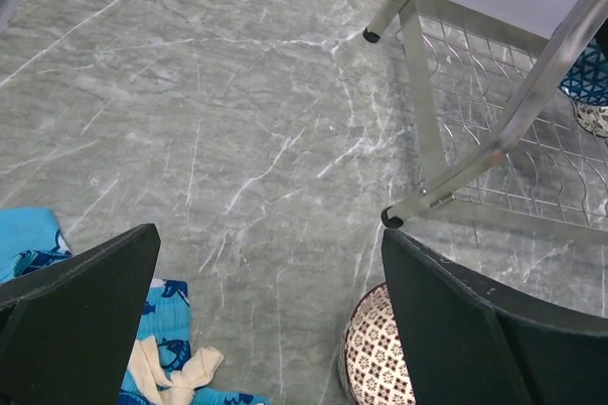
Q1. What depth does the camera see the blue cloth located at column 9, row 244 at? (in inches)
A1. Roughly 10.6 in.

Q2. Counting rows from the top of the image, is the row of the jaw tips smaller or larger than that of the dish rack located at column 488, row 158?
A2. Larger.

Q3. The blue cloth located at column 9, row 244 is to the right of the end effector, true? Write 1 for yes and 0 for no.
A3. 0

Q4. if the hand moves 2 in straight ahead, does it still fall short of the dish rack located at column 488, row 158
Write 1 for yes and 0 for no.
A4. 1

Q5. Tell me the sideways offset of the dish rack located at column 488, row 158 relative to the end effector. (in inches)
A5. 6.1 in right.

